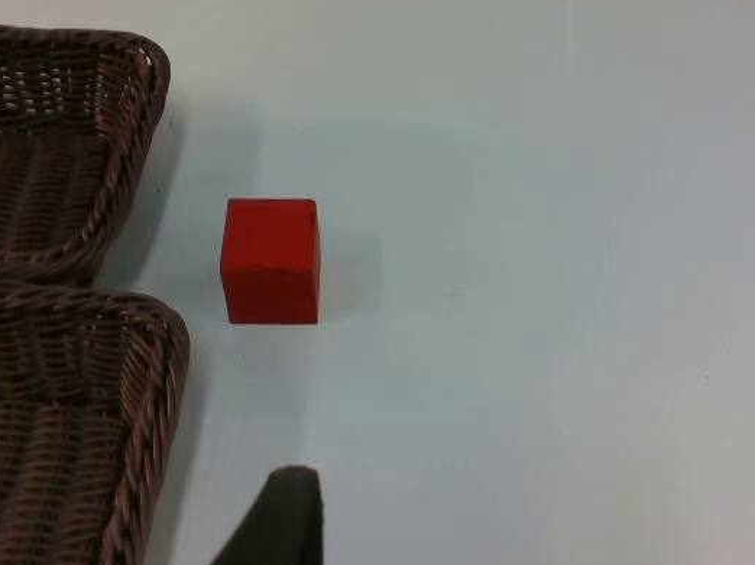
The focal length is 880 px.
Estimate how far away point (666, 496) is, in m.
0.42
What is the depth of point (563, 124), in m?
0.59
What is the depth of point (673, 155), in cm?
56.9
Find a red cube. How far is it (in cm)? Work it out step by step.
Location: (269, 257)
Edges: (269, 200), (269, 322)
Size in pixels = 322 − 200 = 122 px
Physical size ≈ 6.6 cm
Depth = focal length × physical size / size in pixels = 880 × 6.6 / 122 = 47.6 cm
